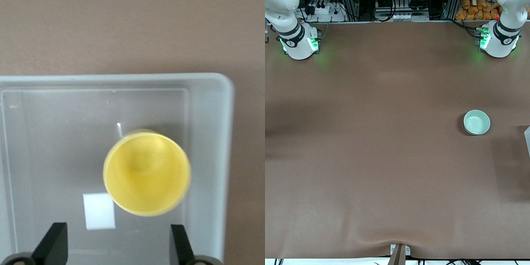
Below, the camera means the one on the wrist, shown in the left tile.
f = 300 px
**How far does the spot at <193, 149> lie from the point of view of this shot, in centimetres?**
34.9 centimetres.

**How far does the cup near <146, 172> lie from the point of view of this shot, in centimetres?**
34.7 centimetres.

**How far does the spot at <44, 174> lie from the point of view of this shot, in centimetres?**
35.2 centimetres.

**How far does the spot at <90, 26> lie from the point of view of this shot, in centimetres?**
32.3 centimetres.

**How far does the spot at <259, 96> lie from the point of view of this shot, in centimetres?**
33.8 centimetres.

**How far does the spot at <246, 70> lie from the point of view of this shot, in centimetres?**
33.2 centimetres.

